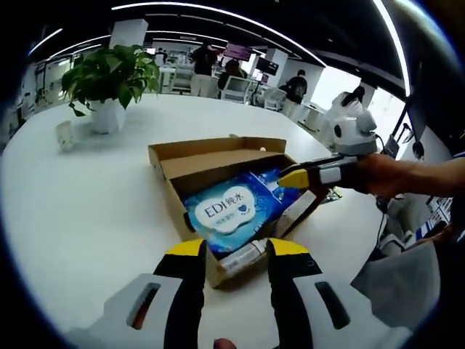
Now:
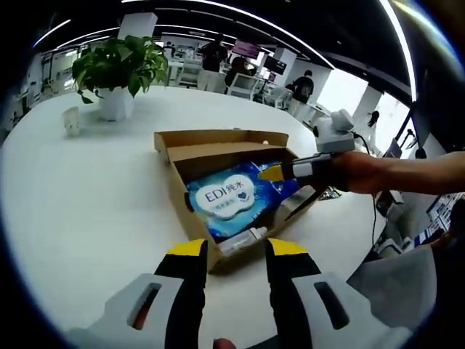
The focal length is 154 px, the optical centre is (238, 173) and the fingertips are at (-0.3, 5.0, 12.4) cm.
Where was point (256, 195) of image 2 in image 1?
[257, 207]
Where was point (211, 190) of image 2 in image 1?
[210, 204]
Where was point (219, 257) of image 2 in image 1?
[222, 276]
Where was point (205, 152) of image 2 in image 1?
[203, 165]
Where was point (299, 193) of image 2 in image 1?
[300, 200]
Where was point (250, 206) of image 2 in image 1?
[251, 219]
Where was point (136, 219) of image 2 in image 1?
[135, 235]
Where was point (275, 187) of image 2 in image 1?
[275, 197]
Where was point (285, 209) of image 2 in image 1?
[286, 219]
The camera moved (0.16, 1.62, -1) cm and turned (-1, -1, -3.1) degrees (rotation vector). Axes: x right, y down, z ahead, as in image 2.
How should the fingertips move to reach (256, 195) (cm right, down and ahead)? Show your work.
Same point in image 1: (257, 207)
Lens distortion: small
Corrected for the turn = (257, 207) rotated by (1, 1, 3.1) degrees = (258, 205)
Shift in y = 205 - 195 = 10 px
Pixels from centre = 205 - 173 = 32 px
Depth = (focal length * move down - pixels from centre * move ahead) / shift = (154 * 1.62 - 32 * (-1)) / 10 = (249.48 - (-32)) / 10 = 281.48 / 10 = 28.1 cm
Right of the camera ≈ 3.5 cm
Down from the camera ≈ 4.2 cm
From the fingertips = (right, down, depth) - fingertips = (3.5, 4.2, 28.1) - (-0.3, 5.0, 12.4) = (3.8, -0.8, 15.7) cm
Between the fingers? no
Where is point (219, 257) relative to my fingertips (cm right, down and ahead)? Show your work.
Same point in image 1: (222, 276)
Lens distortion: too large to triangulate
Estimated depth ≈ 15.0 cm
Right of the camera ≈ -2.1 cm
Down from the camera ≈ 9.2 cm
From the fingertips = (right, down, depth) - fingertips = (-2.1, 9.2, 15.0) - (-0.3, 5.0, 12.4) = (-1.8, 4.2, 2.6) cm
Between the fingers? no
